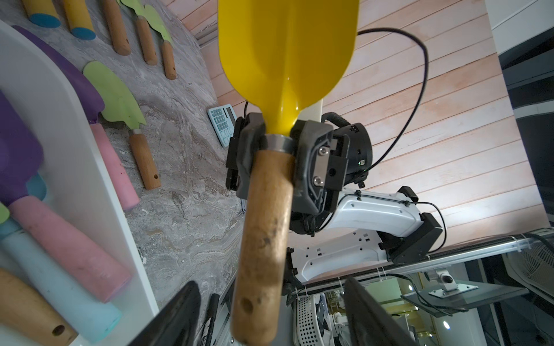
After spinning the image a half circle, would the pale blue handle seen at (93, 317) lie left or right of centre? Right
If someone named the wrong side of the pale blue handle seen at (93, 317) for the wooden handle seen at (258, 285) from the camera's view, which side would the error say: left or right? Left
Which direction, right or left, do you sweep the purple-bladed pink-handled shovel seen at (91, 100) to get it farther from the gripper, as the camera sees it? Left
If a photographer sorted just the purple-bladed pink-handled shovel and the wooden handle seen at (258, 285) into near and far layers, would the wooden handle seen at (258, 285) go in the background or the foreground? The foreground
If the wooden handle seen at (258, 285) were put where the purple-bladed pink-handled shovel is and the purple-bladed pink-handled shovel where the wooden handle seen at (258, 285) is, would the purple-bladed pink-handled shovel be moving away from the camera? No
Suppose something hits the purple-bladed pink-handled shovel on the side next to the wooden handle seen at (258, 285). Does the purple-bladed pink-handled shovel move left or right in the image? Left
